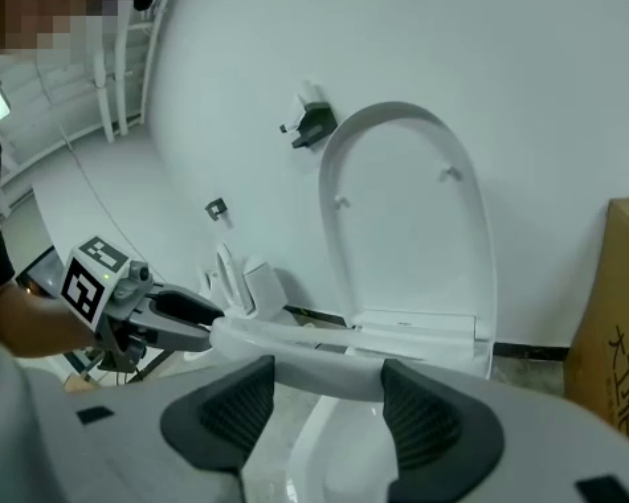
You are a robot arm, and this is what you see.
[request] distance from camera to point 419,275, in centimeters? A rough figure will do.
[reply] Approximately 44 cm.
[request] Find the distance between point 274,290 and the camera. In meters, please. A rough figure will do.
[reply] Approximately 1.21 m.
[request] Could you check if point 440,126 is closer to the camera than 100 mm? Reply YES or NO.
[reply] NO.
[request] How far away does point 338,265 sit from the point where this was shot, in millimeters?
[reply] Approximately 555 mm.
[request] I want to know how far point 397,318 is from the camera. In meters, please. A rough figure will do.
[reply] Approximately 0.50 m.
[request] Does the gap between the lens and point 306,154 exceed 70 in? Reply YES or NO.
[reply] NO.
